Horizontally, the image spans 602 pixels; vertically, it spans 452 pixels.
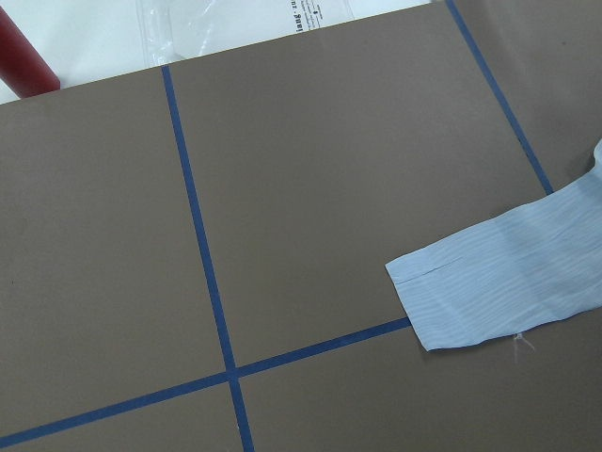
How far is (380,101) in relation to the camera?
555 millimetres

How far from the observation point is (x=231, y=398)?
0.438 m

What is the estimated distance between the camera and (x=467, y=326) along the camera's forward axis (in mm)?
457

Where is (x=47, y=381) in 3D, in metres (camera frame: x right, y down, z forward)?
(-0.259, 0.157, 0.445)

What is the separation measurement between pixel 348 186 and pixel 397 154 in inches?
2.91

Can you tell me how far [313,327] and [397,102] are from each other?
300 mm

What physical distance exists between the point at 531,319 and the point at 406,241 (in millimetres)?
152

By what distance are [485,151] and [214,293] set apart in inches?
14.20

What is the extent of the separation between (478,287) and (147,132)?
1.410 feet

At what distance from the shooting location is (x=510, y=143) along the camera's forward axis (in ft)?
1.746

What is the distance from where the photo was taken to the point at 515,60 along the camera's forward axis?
573 millimetres

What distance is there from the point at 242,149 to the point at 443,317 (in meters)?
0.301

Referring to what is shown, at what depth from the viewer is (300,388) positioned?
441mm

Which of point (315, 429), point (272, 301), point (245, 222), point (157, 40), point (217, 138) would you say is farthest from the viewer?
point (157, 40)

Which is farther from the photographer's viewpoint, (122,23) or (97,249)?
(122,23)

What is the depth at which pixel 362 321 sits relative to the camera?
1.517ft

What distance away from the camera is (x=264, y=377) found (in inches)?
17.51

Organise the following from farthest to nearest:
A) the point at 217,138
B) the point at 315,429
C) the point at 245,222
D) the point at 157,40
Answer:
the point at 157,40
the point at 217,138
the point at 245,222
the point at 315,429

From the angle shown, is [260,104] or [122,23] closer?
[260,104]

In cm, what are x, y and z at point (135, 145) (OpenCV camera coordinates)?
(-20.3, -10.2, 53.7)

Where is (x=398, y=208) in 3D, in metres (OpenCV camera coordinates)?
(0.112, -0.023, 0.505)

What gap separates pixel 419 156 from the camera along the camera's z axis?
0.528 metres

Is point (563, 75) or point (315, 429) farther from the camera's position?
point (563, 75)
